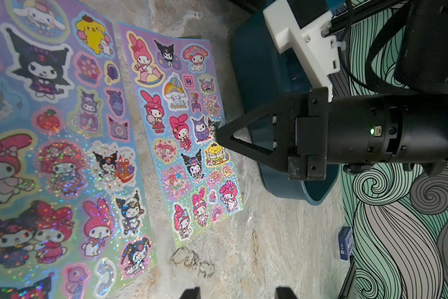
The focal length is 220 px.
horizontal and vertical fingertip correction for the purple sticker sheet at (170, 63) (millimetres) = left: 60 / up: 82
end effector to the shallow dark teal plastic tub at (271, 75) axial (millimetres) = 208
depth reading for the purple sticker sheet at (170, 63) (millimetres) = 193
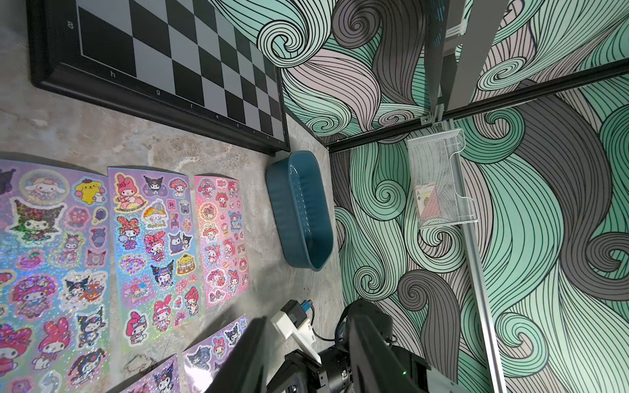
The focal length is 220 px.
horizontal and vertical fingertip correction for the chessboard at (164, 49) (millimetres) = left: 166 / up: 118
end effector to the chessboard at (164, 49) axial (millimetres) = 235
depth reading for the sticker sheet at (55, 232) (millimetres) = 180
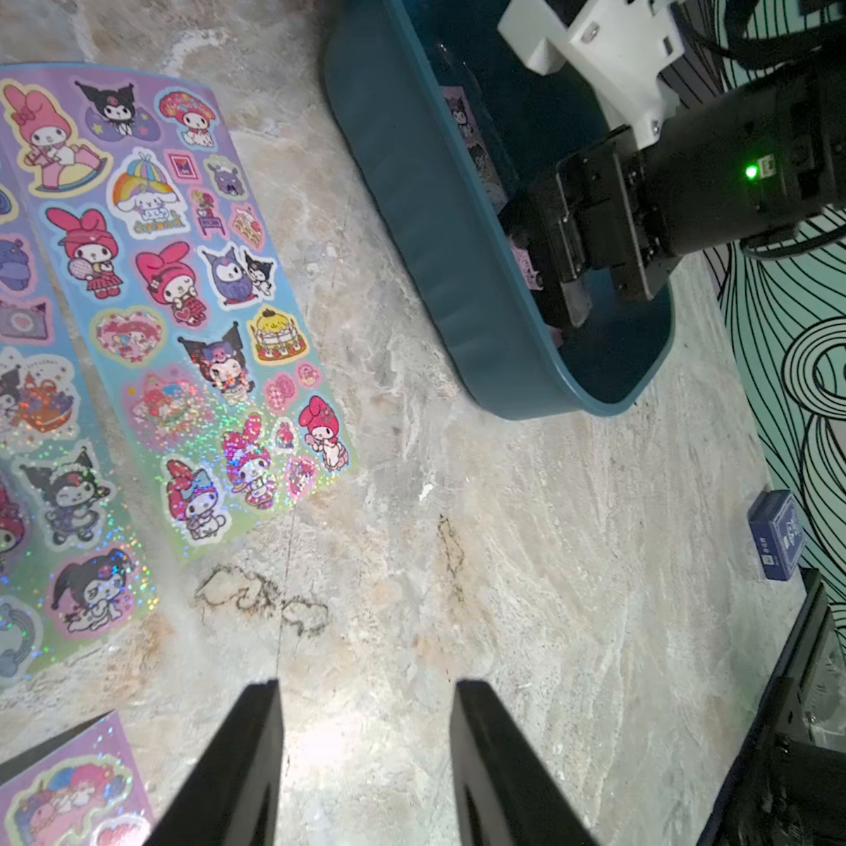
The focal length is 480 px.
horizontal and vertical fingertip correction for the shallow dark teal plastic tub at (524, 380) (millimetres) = right: 78 / up: 3
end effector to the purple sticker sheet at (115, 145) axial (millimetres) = 143
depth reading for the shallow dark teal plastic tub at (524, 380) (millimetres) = 235
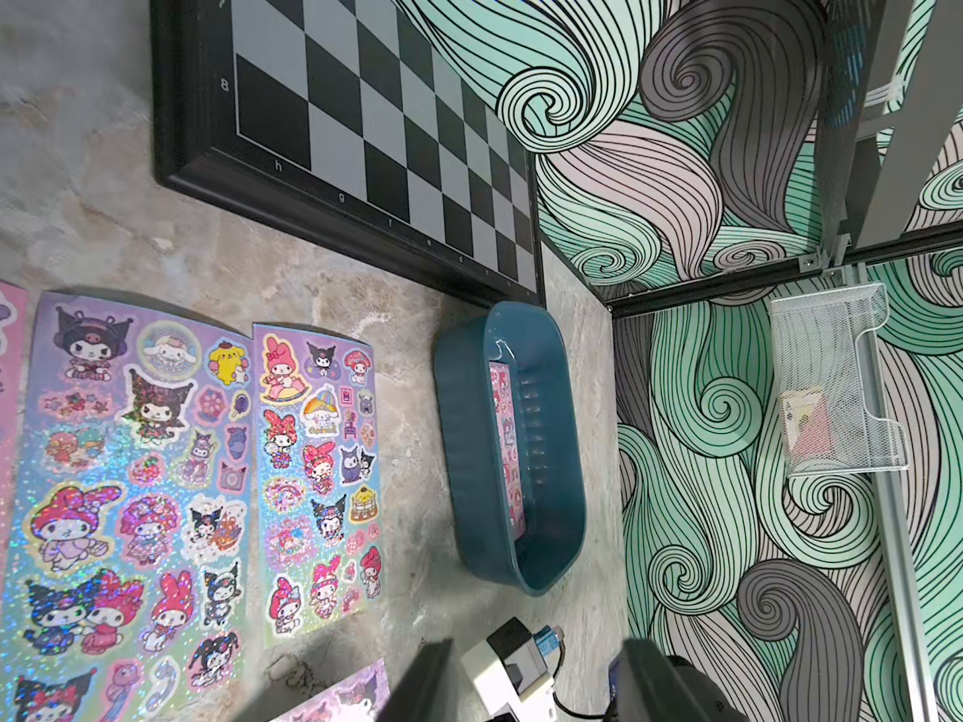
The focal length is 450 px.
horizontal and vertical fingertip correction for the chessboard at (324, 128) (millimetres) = left: 129 / up: 106
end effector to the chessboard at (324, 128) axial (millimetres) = 247
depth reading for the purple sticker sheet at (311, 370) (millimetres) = 285
